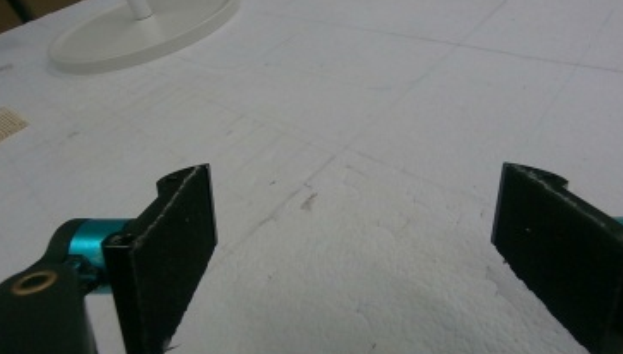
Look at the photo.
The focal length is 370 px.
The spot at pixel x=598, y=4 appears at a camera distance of 25.1 cm.
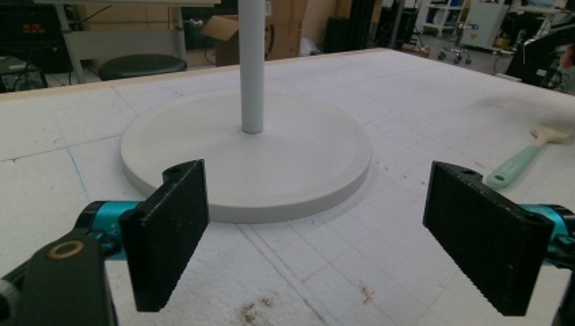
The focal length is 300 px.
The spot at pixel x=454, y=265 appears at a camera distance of 16.6 cm.
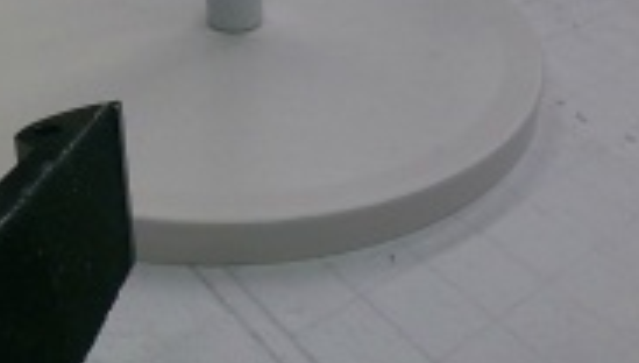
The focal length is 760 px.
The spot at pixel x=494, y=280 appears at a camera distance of 18.4 cm.
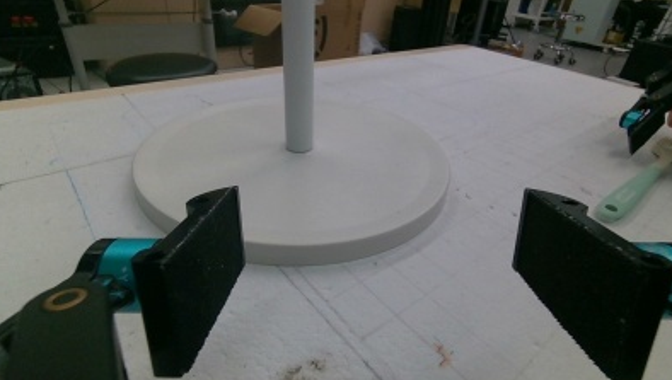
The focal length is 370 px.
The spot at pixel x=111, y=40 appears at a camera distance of 166.8 cm.
